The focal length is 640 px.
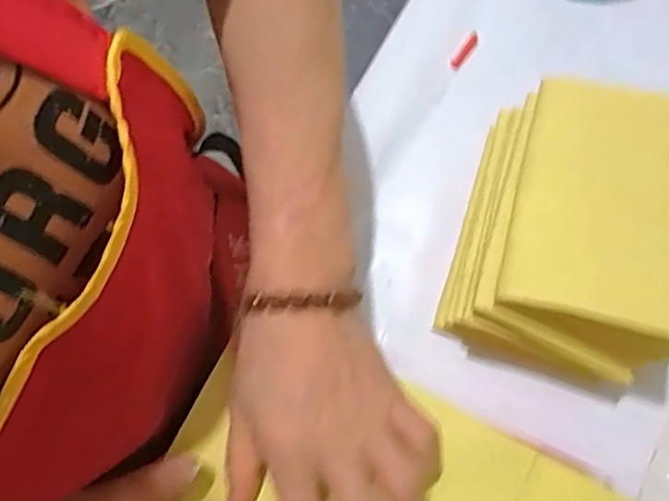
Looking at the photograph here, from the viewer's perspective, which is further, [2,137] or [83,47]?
[83,47]

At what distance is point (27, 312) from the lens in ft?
0.625

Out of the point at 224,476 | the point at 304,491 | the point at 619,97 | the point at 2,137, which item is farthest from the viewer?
the point at 619,97

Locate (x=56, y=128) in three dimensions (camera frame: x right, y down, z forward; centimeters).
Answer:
(-8.1, -3.6, 18.6)

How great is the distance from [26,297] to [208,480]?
0.160 metres

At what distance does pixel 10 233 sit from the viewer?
0.597 ft

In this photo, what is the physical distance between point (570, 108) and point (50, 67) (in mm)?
320

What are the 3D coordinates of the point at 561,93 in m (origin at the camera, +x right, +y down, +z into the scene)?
(0.145, -0.100, 0.404)

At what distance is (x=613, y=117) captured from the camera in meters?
0.390

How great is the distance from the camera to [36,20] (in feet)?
0.586

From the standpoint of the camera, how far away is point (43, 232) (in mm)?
190

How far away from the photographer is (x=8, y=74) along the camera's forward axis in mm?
173

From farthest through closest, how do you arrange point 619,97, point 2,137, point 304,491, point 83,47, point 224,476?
point 619,97 → point 224,476 → point 304,491 → point 83,47 → point 2,137

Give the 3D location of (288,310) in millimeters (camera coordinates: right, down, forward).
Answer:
(-21, 27, 291)

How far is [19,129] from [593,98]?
0.337 meters

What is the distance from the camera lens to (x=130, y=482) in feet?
0.987

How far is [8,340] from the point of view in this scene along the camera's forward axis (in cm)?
18.8

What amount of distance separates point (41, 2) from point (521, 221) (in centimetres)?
30.5

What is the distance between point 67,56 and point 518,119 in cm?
31.6

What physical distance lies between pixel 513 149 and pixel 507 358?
14.0cm

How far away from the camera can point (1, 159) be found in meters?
0.174

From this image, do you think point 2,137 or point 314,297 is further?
point 314,297

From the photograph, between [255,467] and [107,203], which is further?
[255,467]
